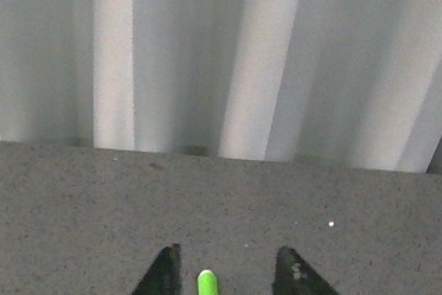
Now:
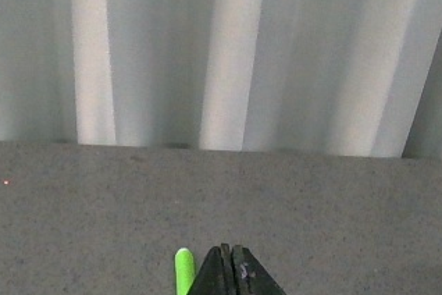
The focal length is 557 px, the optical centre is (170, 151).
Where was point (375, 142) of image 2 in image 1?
[402, 157]
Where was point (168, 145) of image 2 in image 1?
[187, 152]
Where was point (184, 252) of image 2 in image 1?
[207, 274]
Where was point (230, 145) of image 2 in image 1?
[251, 154]
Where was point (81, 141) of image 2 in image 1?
[98, 145]
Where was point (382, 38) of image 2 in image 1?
[418, 52]
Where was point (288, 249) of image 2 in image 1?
hidden
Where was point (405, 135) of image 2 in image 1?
[432, 150]
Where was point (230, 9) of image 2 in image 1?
[260, 16]
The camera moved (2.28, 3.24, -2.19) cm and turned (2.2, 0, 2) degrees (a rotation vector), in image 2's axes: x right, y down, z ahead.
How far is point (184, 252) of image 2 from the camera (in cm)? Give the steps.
Match in image 1: (207, 274)
Lens distortion: small
With the camera's turn undone = (207, 274) rotated by (-2.2, 0, -2) degrees = (212, 295)
Parallax in y = 295 - 252 = 43 px
Pixels from centre = 295 - 151 = 144 px
Depth = (focal length · move down - pixels from centre · move ahead) / parallax = (557 · 3.24 - 144 · (-2.19)) / 43 = (1804.68 - (-315.36)) / 43 = 2120.04 / 43 = 49.3 cm
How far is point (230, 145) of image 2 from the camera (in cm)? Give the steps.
Match in image 1: (251, 154)
Lens distortion: small
With the camera's turn undone = (251, 154) rotated by (-2.2, 0, -2) degrees = (251, 173)
Parallax in y = 173 - 145 = 28 px
Pixels from centre = 173 - 151 = 22 px
Depth = (focal length · move down - pixels from centre · move ahead) / parallax = (557 · 3.24 - 22 · (-2.19)) / 28 = (1804.68 - (-48.18)) / 28 = 1852.86 / 28 = 66.2 cm
